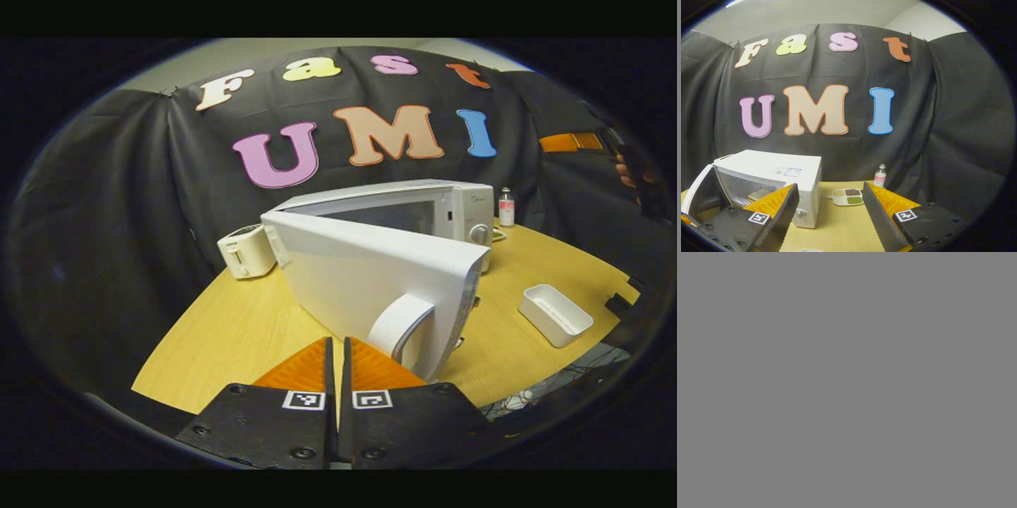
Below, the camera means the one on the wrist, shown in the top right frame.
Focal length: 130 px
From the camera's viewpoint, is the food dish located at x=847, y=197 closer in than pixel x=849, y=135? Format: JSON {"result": true}
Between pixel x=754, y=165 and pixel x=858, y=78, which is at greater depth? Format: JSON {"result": "pixel x=858, y=78"}
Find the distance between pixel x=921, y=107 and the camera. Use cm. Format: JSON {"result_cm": 73.7}
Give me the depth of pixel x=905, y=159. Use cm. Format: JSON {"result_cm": 79.6}
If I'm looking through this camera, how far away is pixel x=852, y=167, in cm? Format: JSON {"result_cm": 74.4}
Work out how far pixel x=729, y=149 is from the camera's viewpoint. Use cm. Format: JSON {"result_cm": 62.1}
